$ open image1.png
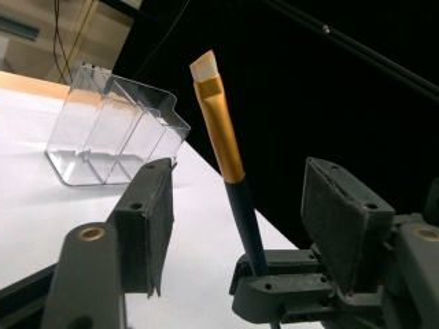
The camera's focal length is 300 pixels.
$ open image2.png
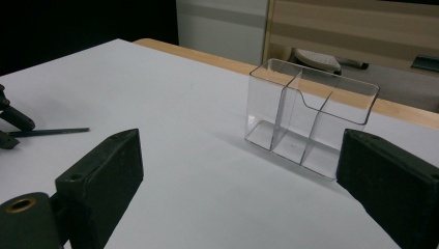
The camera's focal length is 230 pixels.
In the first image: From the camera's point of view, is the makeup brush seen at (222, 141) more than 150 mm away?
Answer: No.
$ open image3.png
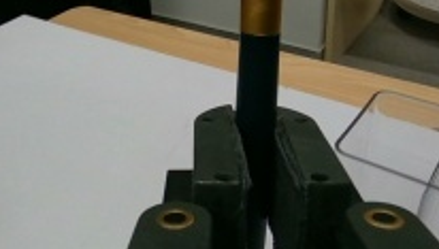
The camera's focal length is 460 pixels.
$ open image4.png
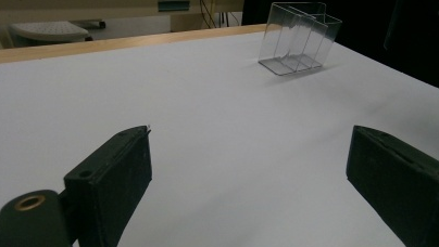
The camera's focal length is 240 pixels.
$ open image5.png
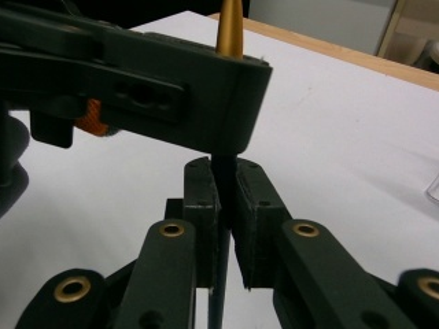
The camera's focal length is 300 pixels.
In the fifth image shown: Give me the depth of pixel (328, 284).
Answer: 55 mm.
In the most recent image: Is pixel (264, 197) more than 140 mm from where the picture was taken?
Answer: No.
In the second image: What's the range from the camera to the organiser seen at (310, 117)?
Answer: 235 mm.
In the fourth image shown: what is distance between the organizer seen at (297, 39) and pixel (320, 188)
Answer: 238 mm.
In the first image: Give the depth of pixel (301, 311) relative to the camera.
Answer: 127 mm.
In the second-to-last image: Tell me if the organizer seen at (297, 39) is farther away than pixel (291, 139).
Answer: Yes.
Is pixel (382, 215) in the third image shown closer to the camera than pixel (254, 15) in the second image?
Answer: Yes.
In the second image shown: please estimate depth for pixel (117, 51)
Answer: 579 mm.
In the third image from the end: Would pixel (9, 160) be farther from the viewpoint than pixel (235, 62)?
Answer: No.
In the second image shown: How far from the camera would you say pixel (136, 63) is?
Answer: 519 mm.
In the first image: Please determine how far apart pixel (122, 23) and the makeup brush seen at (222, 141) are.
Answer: 1608 mm.
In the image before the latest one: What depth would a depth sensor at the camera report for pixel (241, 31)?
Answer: 604 mm.
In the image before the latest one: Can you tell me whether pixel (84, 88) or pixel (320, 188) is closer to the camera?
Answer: Pixel (320, 188).
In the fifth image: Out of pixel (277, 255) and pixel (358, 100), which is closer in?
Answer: Pixel (277, 255).
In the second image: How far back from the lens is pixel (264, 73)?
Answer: 279 mm.
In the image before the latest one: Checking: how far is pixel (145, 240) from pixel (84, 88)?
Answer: 218 mm.
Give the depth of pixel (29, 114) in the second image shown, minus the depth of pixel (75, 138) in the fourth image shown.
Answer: 128 mm.
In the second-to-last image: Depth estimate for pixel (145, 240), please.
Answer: 170 mm.
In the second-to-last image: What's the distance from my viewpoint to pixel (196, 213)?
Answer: 191 mm.
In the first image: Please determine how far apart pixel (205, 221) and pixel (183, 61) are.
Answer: 1003 mm.
